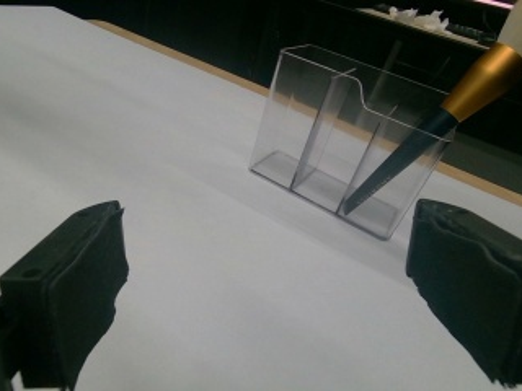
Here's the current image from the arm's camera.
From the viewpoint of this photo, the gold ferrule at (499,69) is 21.4 cm away.
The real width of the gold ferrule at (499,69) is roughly 2.3 cm.
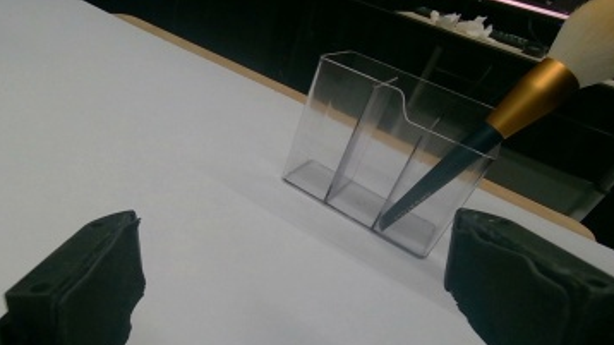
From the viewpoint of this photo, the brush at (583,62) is 20.5 cm away.
